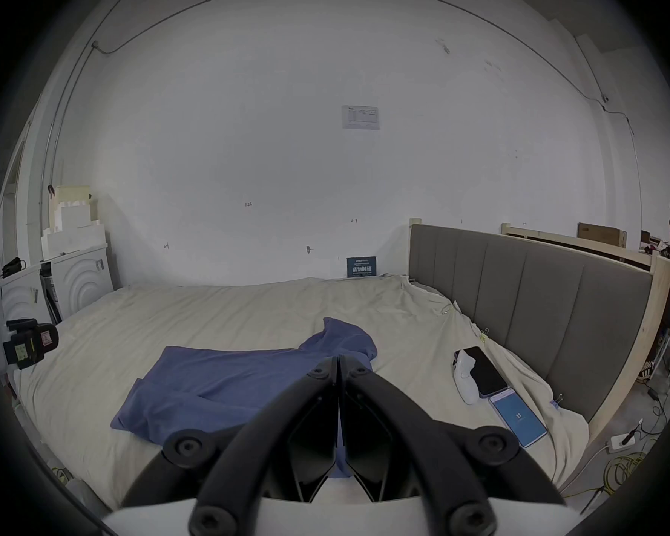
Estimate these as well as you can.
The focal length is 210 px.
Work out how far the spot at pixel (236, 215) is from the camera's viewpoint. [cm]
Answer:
Roughly 115.1 centimetres.
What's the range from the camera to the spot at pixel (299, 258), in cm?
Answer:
Roughly 123.8 centimetres.
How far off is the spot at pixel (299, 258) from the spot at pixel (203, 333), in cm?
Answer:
Roughly 71.4 centimetres.
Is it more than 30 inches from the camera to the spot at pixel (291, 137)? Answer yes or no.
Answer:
Yes.
